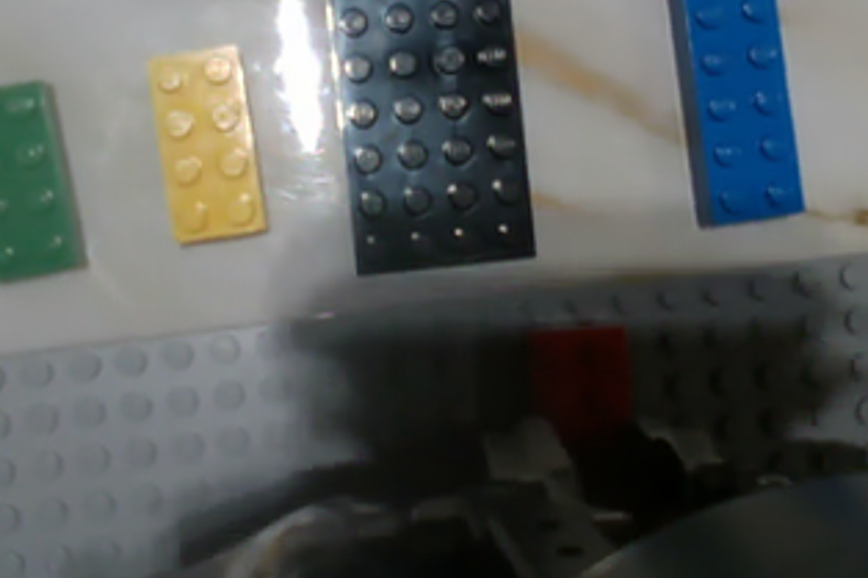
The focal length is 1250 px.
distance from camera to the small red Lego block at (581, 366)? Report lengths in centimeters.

About 21.8 centimeters.

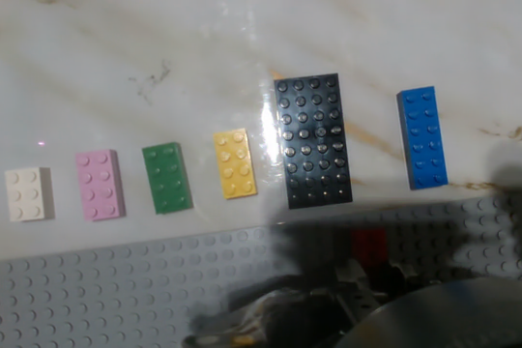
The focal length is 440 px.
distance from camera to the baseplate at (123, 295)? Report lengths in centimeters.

About 21.2 centimeters.

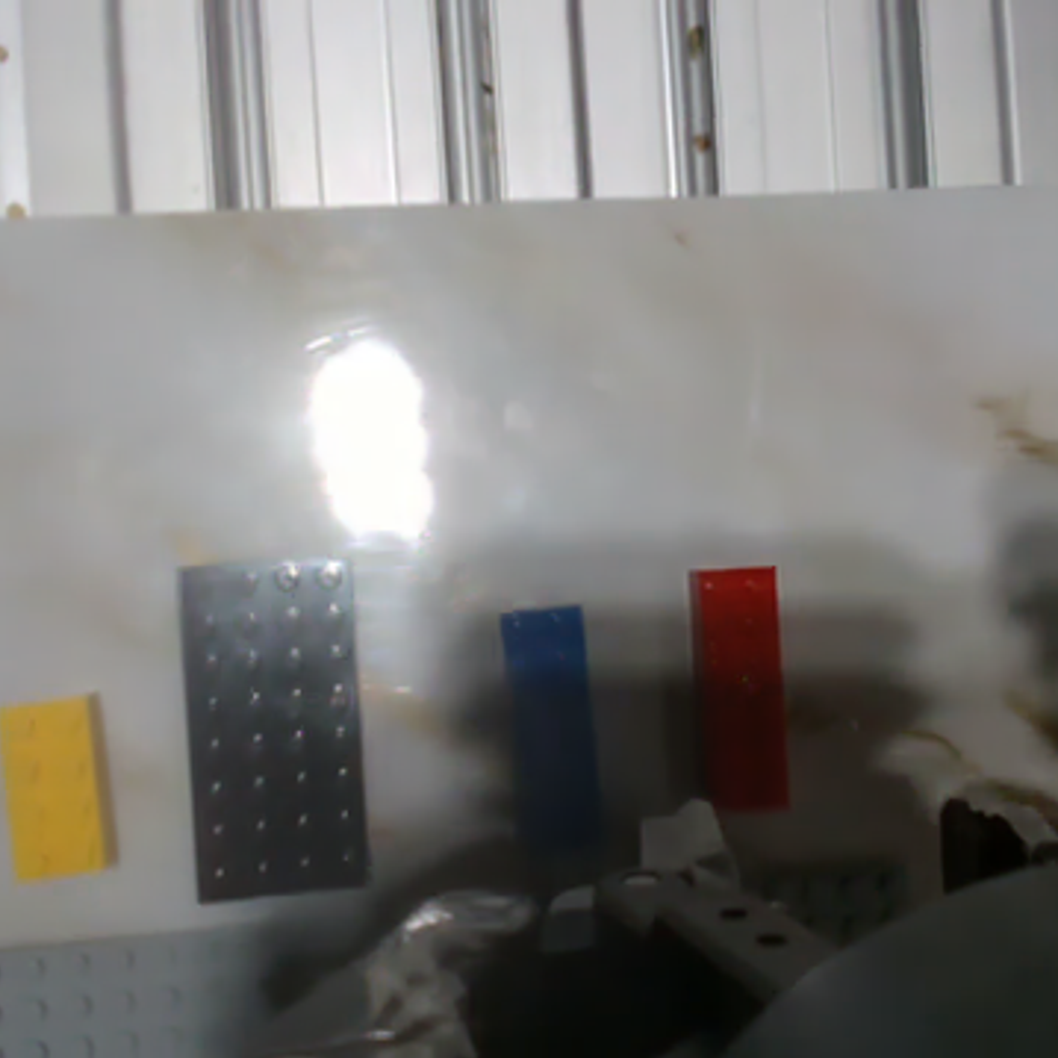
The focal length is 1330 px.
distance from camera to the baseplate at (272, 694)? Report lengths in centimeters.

About 25.8 centimeters.

